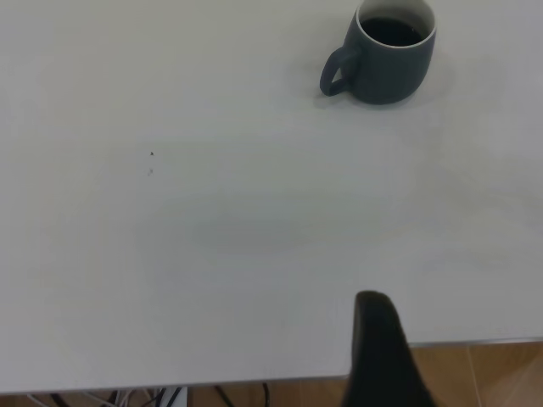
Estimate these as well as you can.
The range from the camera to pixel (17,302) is 48 cm.
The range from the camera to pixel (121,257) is 50 cm.
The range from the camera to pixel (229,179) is 53 cm.
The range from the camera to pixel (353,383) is 9 cm.
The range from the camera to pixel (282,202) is 52 cm.
